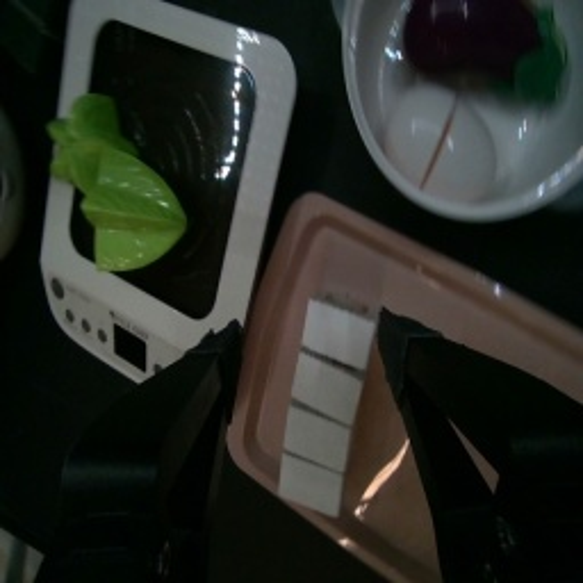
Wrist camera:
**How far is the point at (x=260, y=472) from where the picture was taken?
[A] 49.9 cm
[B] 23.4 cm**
[B]

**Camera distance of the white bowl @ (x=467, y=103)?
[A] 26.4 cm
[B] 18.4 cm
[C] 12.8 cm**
[B]

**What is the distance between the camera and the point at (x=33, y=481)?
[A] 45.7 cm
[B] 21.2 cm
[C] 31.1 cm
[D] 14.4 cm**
[C]

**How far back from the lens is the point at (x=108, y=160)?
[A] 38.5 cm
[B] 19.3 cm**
[B]

